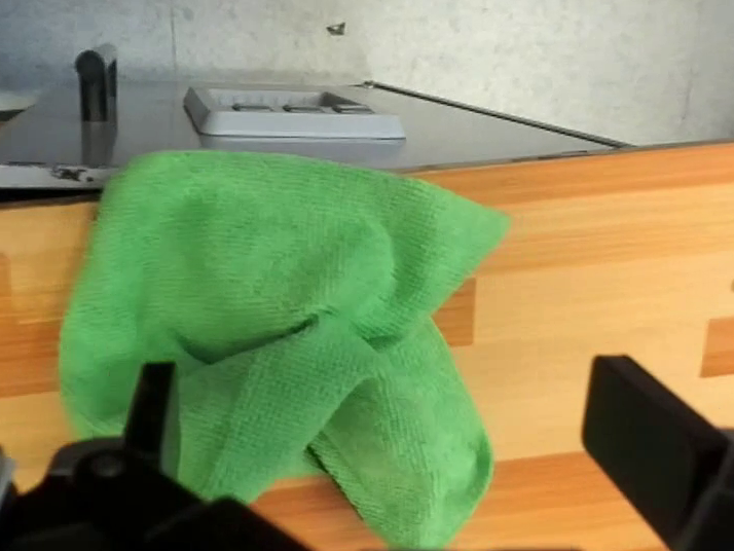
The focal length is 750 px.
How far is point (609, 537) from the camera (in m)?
0.37
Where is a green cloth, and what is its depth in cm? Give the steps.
Location: (273, 269)
Edges: (79, 278), (460, 377)
Size in the image = sqrt((460 - 79)^2 + (377 - 278)^2) = 394 px
True size ≈ 15.7 cm
Distance = focal length * true size / size in the image = 750 * 15.7 / 394 = 29.9 cm
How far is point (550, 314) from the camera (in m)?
0.33
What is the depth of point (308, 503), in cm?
33.9
